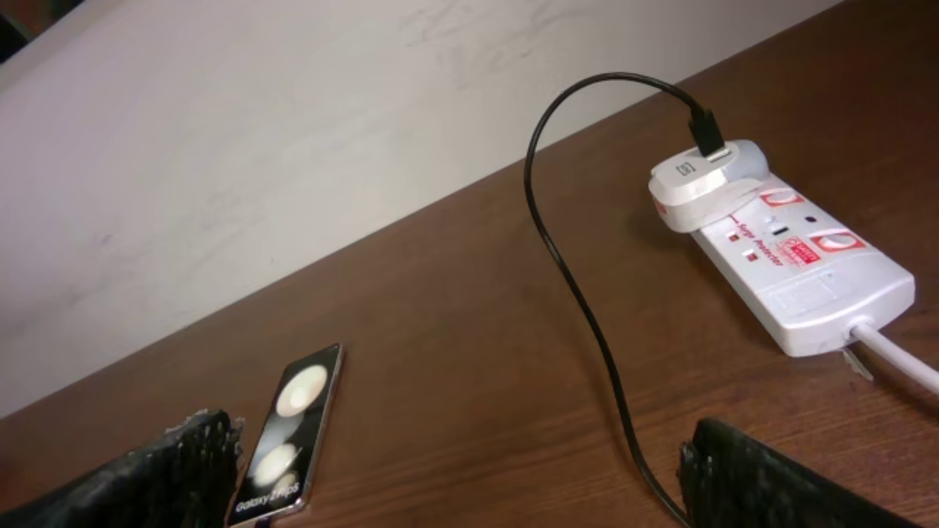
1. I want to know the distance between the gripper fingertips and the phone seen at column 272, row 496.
around 32.3cm
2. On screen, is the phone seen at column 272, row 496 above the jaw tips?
no
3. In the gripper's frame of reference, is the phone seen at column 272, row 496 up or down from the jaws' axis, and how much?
down 23.1cm
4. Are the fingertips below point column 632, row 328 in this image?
yes
